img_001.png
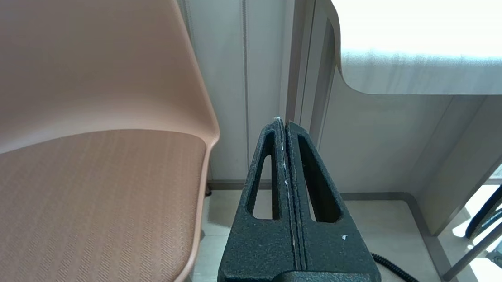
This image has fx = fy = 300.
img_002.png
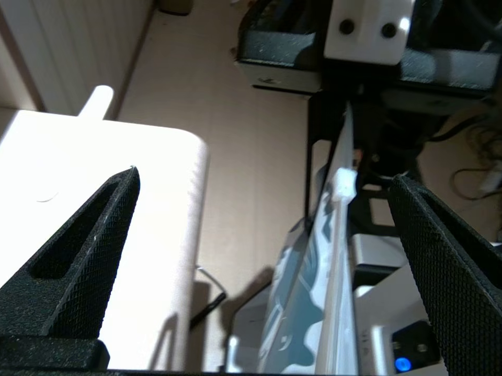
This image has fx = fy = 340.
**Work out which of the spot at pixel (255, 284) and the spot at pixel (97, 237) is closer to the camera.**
spot at pixel (97, 237)

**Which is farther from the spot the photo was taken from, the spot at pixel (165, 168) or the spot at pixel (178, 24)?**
spot at pixel (178, 24)

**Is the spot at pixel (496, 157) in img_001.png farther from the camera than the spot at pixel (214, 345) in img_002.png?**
no

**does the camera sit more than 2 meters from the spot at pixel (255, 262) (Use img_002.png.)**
no

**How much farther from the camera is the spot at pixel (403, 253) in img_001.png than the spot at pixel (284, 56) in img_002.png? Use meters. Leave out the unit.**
0.753

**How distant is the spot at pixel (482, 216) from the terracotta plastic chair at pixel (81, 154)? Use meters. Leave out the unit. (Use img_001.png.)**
1.105

